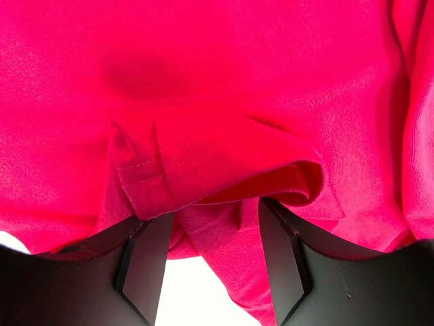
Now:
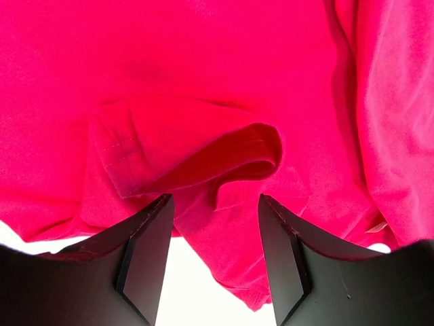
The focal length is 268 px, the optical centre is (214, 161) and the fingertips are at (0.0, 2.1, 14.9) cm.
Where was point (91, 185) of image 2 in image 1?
[109, 203]
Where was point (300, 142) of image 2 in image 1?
[335, 160]
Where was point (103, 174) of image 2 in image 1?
[122, 193]
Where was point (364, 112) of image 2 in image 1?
[414, 133]
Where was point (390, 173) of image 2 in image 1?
[432, 199]
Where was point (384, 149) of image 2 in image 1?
[429, 172]
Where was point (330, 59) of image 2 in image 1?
[379, 71]
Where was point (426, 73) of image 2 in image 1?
out of view
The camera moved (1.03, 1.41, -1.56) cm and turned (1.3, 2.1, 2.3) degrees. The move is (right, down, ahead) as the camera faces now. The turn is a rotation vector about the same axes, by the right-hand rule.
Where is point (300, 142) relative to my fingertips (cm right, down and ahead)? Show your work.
Match in image 1: (335, 160)
Lens distortion: small
With the camera's turn undone = (335, 160) rotated by (-1.3, -2.1, -2.3) degrees = (323, 161)
Parallax in x = 323 − 300 = 23 px
Pixels from centre = 323 − 214 = 109 px
Depth = (focal length × move right − pixels from centre × move ahead) / parallax = (268 × 1.03 − 109 × (-1.56)) / 23 = (276.04 − (-170.04)) / 23 = 446.08 / 23 = 19.4 cm
Right of the camera = (x − centre x) × depth / focal length = (300 − 214) × 19.4 / 268 = 6.2 cm
Down from the camera = (y − centre y) × depth / focal length = (142 − 161) × 19.4 / 268 = -1.4 cm
Offset = (right, down, depth) − fingertips = (6.2, -1.4, 19.4) − (0.0, 2.1, 14.9) = (6.2, -3.5, 4.5) cm
Would closing now pinch that exact spot? no
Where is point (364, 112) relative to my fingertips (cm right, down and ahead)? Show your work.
Match in image 1: (414, 133)
Lens distortion: small
With the camera's turn undone = (414, 133) rotated by (-1.3, -2.1, -2.3) degrees = (398, 132)
Parallax in x = 398 − 364 = 34 px
Pixels from centre = 398 − 214 = 184 px
Depth = (focal length × move right − pixels from centre × move ahead) / parallax = (268 × 1.03 − 184 × (-1.56)) / 34 = (276.04 − (-287.04)) / 34 = 563.08 / 34 = 16.6 cm
Right of the camera = (x − centre x) × depth / focal length = (364 − 214) × 16.6 / 268 = 9.3 cm
Down from the camera = (y − centre y) × depth / focal length = (112 − 161) × 16.6 / 268 = -3.0 cm
Offset = (right, down, depth) − fingertips = (9.3, -3.0, 16.6) − (0.0, 2.1, 14.9) = (9.3, -5.1, 1.7) cm
Would closing now pinch that exact spot? no
